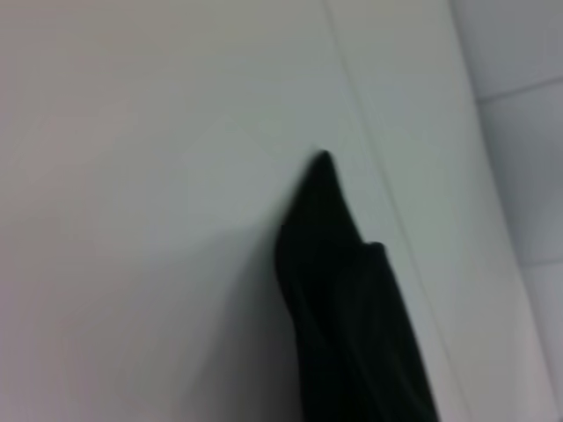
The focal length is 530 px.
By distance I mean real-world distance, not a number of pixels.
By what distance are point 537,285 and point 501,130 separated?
13.14 inches

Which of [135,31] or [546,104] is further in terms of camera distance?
[546,104]

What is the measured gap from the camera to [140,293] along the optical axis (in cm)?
16.5

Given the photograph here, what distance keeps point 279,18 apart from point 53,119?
17.7cm

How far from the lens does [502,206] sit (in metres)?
1.00

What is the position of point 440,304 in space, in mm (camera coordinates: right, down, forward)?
(145, 80, 475)

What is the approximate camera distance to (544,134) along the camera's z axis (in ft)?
3.07

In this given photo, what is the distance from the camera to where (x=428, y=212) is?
0.50 m

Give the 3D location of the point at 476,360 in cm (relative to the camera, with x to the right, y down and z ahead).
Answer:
(20.7, 15.1, 55.6)

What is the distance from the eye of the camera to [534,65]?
0.89 meters

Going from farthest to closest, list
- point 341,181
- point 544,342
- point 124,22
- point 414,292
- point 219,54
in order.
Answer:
point 544,342 → point 414,292 → point 341,181 → point 219,54 → point 124,22

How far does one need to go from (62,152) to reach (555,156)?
3.192 ft

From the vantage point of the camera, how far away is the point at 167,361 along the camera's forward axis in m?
0.17

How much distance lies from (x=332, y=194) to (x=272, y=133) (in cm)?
6.4

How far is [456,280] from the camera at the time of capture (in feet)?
1.80

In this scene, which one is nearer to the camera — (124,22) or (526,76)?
(124,22)

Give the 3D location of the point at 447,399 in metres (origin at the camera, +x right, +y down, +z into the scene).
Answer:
(0.138, 0.149, 0.435)

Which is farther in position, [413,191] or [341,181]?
[413,191]

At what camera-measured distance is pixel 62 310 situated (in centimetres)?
14.0

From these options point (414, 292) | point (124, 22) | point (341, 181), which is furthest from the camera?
point (414, 292)

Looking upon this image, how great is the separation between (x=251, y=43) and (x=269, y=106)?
0.102 ft

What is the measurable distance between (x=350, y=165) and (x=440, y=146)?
29.7cm

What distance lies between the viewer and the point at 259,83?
0.26 m
